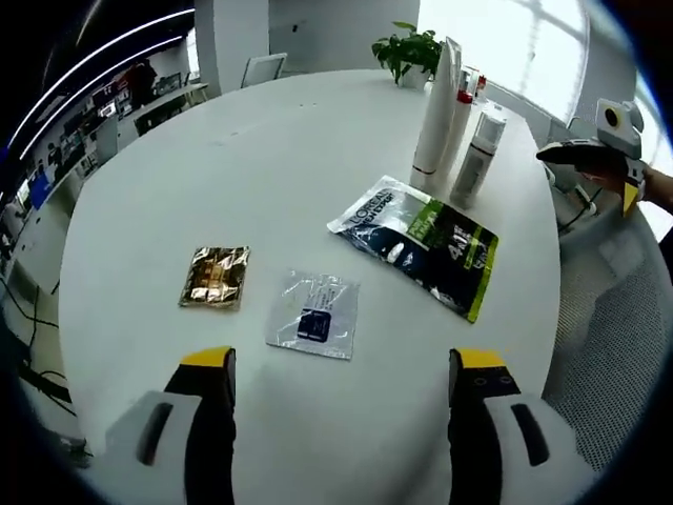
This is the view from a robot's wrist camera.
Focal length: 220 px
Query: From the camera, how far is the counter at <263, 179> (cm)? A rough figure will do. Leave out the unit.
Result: 26
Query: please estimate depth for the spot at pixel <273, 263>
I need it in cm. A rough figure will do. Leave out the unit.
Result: 19
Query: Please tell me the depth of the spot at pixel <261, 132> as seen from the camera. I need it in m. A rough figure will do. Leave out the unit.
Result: 0.36
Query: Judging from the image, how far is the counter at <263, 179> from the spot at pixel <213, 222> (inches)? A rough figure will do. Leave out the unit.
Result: 3
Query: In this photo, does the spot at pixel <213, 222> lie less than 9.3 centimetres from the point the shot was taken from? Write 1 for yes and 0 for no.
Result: 0
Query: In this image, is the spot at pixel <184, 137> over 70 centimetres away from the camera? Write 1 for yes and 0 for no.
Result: 0
